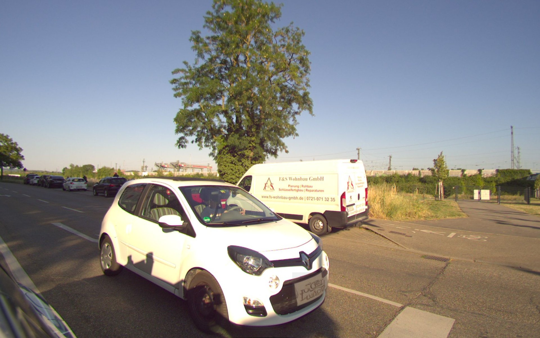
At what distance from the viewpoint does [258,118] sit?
20.5 m

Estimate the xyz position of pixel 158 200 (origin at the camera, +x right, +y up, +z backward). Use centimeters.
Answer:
(-155, -45, -404)

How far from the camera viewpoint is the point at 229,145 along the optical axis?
21.2 metres

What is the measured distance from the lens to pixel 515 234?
9529 mm

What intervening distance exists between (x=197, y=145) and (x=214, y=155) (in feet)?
11.7

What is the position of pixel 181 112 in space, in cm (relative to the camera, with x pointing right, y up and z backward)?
(-596, 381, -1992)

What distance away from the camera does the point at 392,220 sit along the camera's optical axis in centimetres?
1218

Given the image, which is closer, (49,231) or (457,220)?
(49,231)

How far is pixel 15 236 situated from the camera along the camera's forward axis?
21.7ft

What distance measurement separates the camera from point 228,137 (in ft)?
71.0

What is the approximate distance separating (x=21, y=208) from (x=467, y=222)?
64.9 ft

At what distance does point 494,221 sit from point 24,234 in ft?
57.3

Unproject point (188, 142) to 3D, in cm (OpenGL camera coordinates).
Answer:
(-625, 204, -2268)

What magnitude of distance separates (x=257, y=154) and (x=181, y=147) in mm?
6312

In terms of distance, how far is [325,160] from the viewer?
920 cm

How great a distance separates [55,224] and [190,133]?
47.0 feet

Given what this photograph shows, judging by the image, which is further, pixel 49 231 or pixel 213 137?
pixel 213 137

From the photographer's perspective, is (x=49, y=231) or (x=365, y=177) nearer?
(x=49, y=231)

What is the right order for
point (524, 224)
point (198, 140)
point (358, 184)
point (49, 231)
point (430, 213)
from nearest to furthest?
point (49, 231) → point (358, 184) → point (524, 224) → point (430, 213) → point (198, 140)

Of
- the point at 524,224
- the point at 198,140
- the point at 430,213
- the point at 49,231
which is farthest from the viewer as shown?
the point at 198,140

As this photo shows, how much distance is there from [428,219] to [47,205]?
62.4 ft

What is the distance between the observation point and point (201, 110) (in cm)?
2404

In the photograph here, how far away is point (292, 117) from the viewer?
82.9ft
